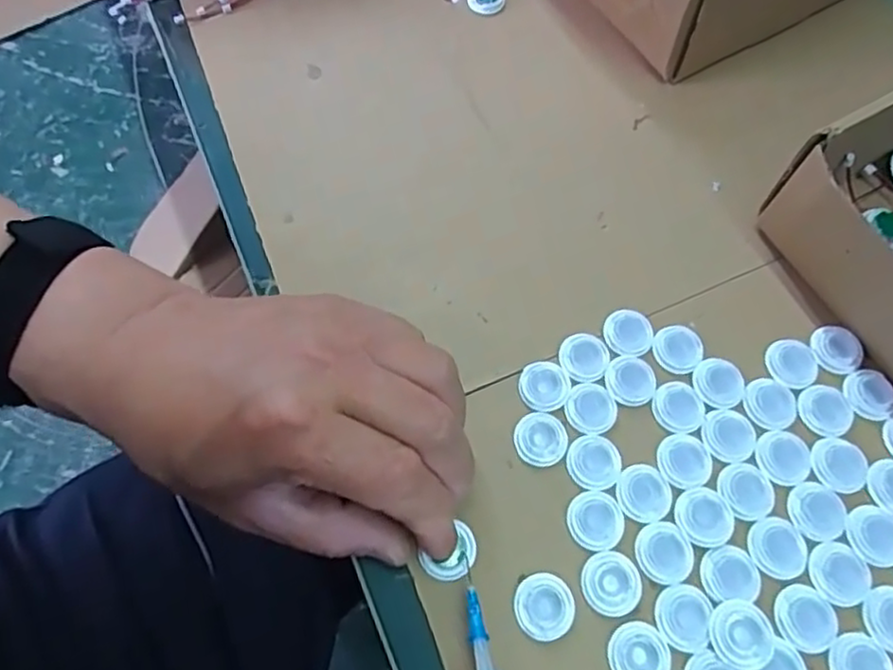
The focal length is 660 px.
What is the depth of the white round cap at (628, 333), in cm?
30.9
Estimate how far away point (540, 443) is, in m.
0.285
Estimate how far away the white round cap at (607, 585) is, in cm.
25.9
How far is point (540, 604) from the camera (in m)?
0.254
